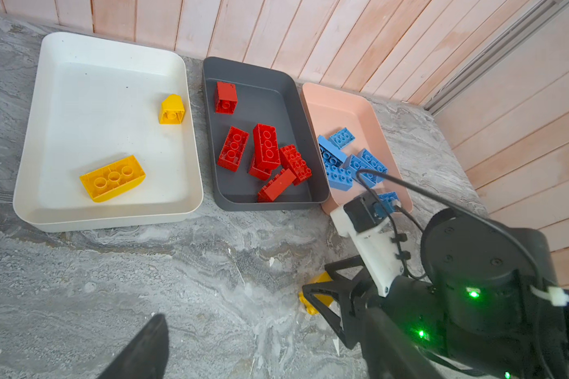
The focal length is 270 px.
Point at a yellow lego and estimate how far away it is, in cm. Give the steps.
Position in the image: (112, 179)
Edges: (108, 164), (120, 194)
Apparent span = √((120 - 108)² + (194 - 164)²) = 32 px
Actual span ≈ 3.8 cm
Distance = focal length × actual span / apparent span = 270 × 3.8 / 32 = 32.1 cm
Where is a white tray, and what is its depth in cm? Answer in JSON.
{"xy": [104, 83], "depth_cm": 41.7}
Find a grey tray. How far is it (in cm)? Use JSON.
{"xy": [267, 91], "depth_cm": 56.1}
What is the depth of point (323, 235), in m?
0.444
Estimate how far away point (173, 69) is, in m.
0.463
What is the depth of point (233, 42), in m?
0.565
